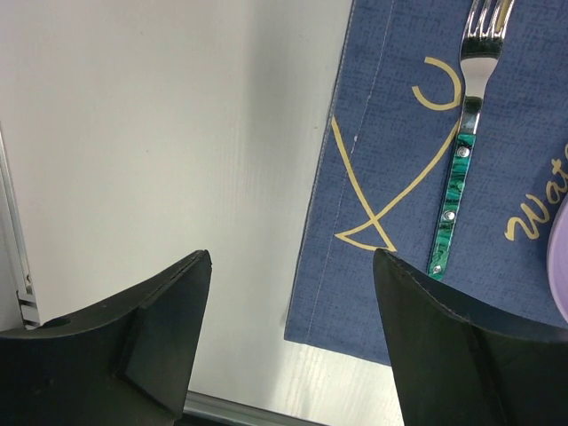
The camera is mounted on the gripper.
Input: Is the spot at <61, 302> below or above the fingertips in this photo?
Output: below
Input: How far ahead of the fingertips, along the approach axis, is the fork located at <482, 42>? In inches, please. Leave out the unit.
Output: 5.2
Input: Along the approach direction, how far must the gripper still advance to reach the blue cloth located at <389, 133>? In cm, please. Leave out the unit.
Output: 11.5
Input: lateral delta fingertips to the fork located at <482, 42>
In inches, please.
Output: 4.5 right
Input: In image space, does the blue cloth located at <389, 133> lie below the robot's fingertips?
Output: no
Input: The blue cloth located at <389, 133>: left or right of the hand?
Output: right
